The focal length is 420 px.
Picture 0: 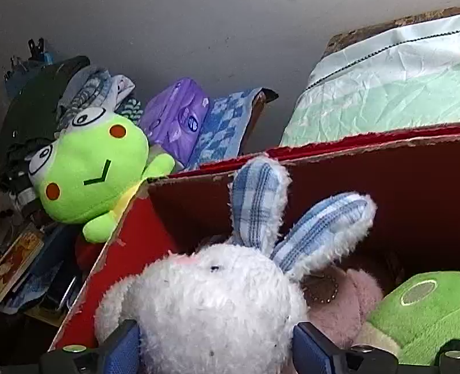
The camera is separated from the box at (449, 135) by 16.6 cm.
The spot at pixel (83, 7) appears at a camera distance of 73.5 cm.
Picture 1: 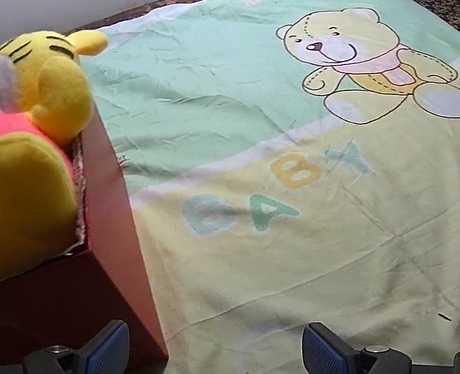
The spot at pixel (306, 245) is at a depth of 30.6 cm.
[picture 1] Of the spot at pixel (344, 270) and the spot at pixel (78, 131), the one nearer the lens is the spot at pixel (78, 131).
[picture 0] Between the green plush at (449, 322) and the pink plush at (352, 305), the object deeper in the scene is the pink plush.
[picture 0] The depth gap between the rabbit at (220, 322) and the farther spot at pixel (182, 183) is 15.2 cm.
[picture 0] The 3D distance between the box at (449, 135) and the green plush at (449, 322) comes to 8.2 cm.
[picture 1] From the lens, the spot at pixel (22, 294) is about 17.3 cm away.
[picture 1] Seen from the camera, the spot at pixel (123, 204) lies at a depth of 32.0 cm.
